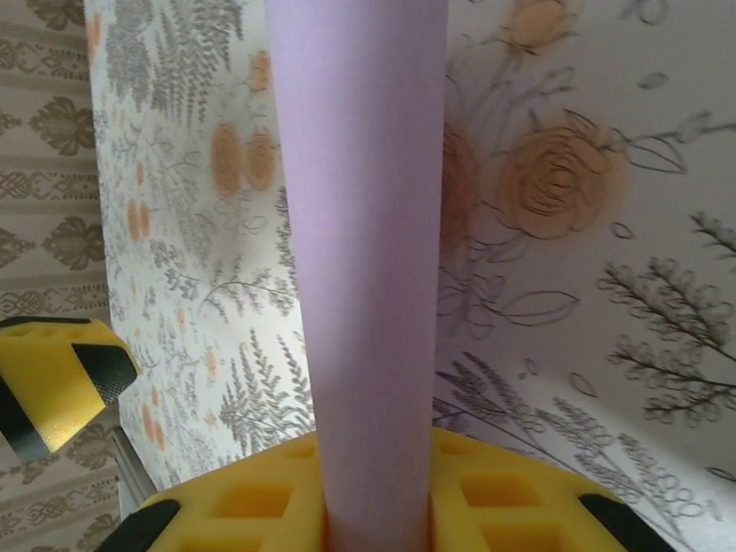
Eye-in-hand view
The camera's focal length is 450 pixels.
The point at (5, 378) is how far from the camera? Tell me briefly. Its depth is about 17.8 cm.
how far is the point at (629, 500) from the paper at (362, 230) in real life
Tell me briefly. It comes to 9.3 cm.
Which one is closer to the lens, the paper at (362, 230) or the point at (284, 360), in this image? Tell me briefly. The paper at (362, 230), I think.
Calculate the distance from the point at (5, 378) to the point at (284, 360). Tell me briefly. Roughly 11.2 cm.
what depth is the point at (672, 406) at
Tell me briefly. About 9.2 cm from the camera.
